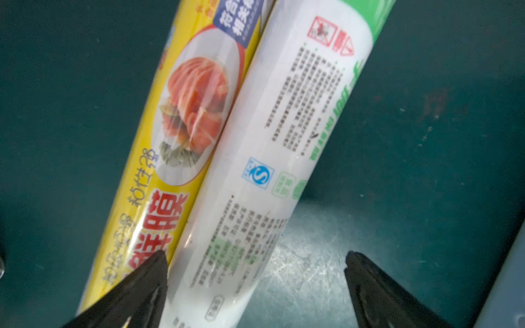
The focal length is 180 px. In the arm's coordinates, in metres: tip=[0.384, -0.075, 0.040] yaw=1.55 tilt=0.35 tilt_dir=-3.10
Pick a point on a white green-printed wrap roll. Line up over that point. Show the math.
White green-printed wrap roll: pixel (284, 128)
Spot straight below the gripper: (260, 263)
Error right in the image ~ 0.010 m
Error up in the image ~ 0.064 m
Image right, in the arm's axes = (cos(yaw), sin(yaw)) = (cos(1.55), sin(1.55)) = (0.021, 1.000)
Image up, in the arm's axes = (-sin(yaw), cos(yaw)) = (-1.000, 0.021)
Move = error right * image right + error up * image up = 0.010 * (0.021, 1.000) + 0.064 * (-1.000, 0.021) = (-0.064, 0.011) m
Goal = tip + move = (0.384, -0.075) + (-0.064, 0.011) = (0.320, -0.064) m
Distance to move = sqrt((-0.064)**2 + 0.011**2) = 0.065 m
Lined up to begin with (within 0.02 m)? 0.065 >= 0.02, so no
